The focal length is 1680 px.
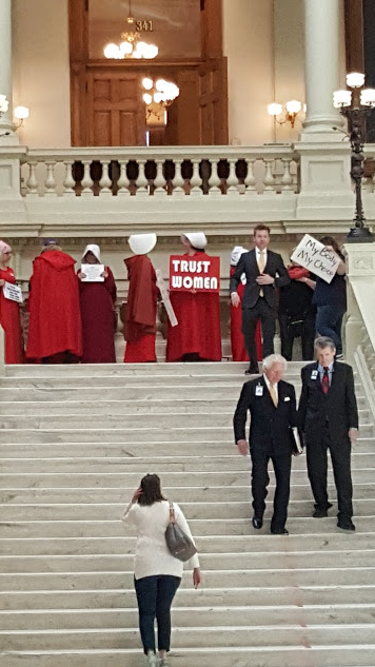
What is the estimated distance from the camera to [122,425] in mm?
15313

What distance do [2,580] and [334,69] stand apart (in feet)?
37.2

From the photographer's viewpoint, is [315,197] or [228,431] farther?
[315,197]

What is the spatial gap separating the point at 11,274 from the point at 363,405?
5.18 metres

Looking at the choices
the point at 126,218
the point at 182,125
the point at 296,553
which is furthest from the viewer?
the point at 182,125

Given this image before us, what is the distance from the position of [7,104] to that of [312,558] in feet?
32.6

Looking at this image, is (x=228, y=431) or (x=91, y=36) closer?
(x=228, y=431)

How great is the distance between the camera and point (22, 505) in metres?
13.9

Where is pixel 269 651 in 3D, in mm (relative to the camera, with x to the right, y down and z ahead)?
(588, 2292, 12090)

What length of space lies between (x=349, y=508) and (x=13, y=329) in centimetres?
658

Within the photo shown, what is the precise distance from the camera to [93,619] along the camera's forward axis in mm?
12474

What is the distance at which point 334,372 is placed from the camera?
539 inches

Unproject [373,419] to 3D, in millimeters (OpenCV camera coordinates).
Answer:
(1678, 780, 15166)

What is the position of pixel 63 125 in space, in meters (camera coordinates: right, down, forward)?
(-1.85, -3.11, 25.22)

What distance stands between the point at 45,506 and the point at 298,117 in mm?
12444

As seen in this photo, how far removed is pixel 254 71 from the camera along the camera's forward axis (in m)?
25.5

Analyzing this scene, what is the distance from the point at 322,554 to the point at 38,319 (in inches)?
249

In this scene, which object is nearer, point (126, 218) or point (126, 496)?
point (126, 496)

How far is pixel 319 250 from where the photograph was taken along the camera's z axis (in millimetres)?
17008

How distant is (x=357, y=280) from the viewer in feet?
55.1

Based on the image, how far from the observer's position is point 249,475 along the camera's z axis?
568 inches

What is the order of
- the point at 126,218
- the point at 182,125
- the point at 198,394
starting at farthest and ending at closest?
the point at 182,125 → the point at 126,218 → the point at 198,394

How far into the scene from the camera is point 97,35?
30.2 m
